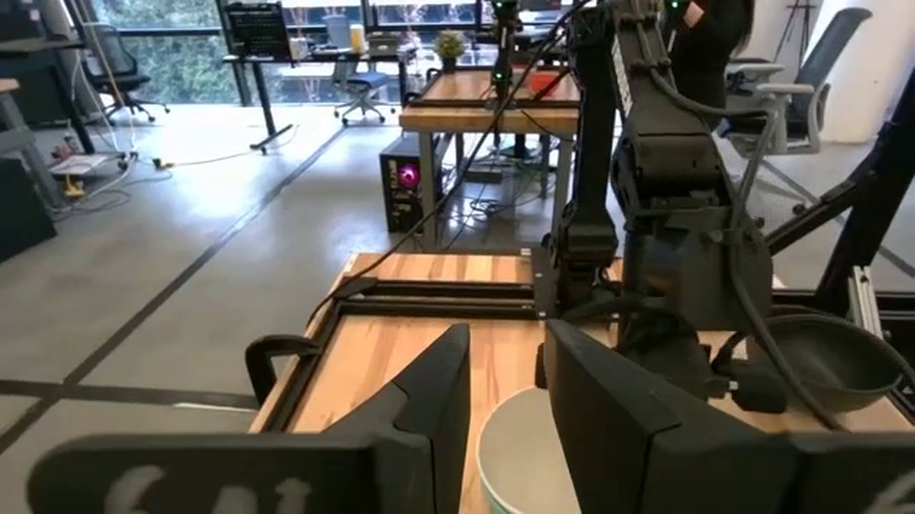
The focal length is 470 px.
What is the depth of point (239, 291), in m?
2.282
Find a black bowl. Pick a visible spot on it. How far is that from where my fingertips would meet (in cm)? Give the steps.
Where the fingertips would meet: at (505, 342), depth ≈ 11.0 cm
Black bowl: at (847, 370), depth ≈ 55.1 cm
Forward = object depth − fingertip depth = 55.1 − 11.0 = 44.1 cm
Right of the fingertips ≈ 45.3 cm
Down from the fingertips ≈ 11.2 cm
Distance = √(forward² + right² + down²) = √(44.1² + 45.3² + 11.2²) = 64.2 cm
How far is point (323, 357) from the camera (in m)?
0.649
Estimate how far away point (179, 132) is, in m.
4.651
